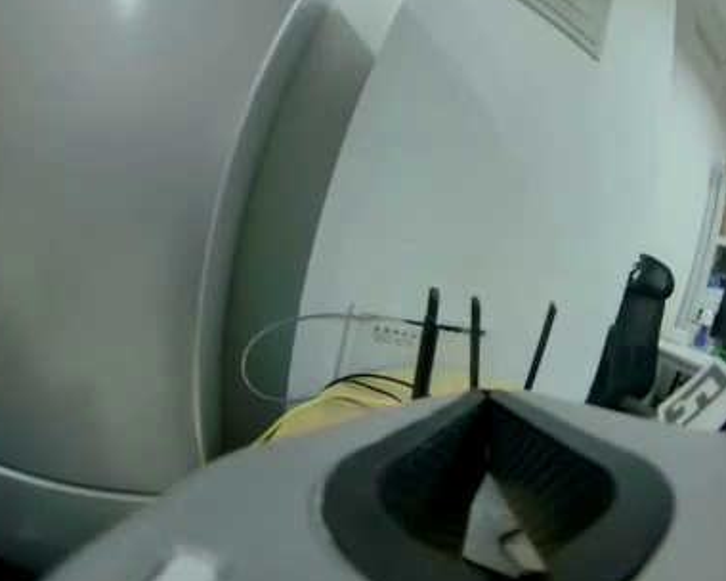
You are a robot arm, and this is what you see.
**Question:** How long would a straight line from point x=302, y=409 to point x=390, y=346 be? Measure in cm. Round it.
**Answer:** 23 cm.

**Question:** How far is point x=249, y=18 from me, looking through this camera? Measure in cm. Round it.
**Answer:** 15 cm.

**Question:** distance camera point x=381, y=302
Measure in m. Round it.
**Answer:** 0.55 m.

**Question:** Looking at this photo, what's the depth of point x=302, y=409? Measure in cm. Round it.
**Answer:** 38 cm.

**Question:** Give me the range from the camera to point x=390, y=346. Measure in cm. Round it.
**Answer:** 57 cm.

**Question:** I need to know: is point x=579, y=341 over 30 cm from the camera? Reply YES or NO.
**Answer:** YES.

